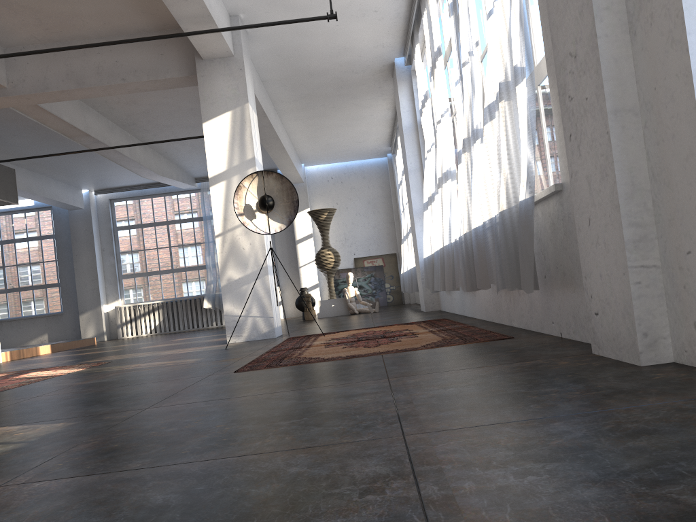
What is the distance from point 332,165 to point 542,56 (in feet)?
42.4

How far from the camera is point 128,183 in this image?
615 inches

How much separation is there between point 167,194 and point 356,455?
15.9m

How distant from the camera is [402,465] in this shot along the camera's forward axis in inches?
53.6

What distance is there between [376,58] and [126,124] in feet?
15.9

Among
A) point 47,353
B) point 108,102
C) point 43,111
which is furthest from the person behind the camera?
point 47,353

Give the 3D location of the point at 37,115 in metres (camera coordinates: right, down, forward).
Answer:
(-4.81, -2.27, 8.62)

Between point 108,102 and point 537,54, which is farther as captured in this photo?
point 108,102

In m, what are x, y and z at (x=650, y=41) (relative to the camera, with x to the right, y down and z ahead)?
(0.99, -0.84, 2.16)

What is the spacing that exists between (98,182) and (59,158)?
8.42 ft

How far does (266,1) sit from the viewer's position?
23.3 feet

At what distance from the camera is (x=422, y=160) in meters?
9.35

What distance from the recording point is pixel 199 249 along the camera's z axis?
635 inches

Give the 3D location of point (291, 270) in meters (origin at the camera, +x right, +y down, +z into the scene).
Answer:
(-2.20, -0.09, 16.18)

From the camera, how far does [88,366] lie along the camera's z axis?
605cm

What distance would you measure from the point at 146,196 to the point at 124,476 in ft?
51.9

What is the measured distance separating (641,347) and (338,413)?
1.16 m

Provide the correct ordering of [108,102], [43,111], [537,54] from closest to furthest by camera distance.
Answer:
[537,54] → [43,111] → [108,102]

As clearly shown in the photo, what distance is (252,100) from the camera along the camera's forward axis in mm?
7658

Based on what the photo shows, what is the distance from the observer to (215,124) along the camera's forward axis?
24.0ft

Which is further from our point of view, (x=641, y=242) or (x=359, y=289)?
(x=359, y=289)

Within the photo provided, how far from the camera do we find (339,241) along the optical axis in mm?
16216
